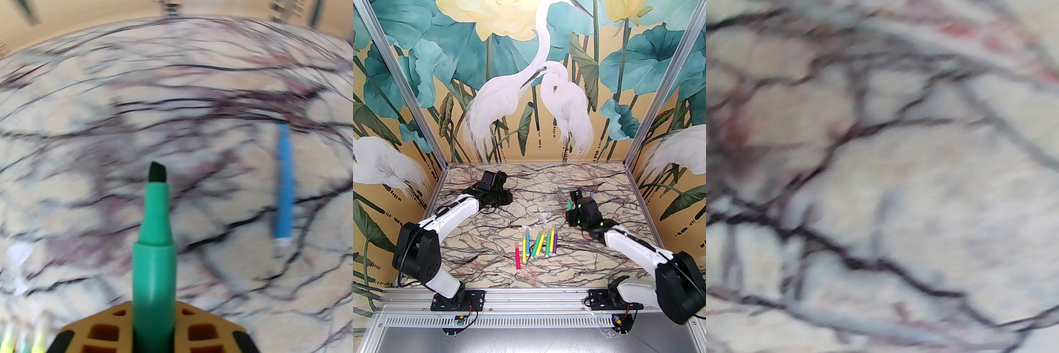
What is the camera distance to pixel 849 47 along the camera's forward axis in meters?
0.192

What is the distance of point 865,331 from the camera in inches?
7.42

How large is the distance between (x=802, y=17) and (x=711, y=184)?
0.085 m

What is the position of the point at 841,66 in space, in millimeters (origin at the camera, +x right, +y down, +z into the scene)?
(-19, -48, 192)

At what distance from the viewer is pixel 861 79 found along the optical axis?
192 mm

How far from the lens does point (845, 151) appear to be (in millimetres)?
191

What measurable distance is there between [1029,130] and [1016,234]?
48mm

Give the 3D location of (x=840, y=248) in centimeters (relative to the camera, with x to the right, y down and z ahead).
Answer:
(-1.9, 3.1, 18.9)

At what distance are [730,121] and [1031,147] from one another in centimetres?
13.6

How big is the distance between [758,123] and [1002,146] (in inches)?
4.29

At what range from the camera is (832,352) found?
0.187 m

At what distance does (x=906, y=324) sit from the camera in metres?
0.190

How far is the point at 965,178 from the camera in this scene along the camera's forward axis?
0.636 ft

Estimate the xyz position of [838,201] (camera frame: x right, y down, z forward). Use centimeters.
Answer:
(-1.9, 1.1, 19.0)

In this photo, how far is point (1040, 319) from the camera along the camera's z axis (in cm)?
19.4

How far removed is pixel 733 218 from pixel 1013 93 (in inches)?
5.44

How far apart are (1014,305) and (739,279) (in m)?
0.125

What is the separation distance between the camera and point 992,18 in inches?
7.77
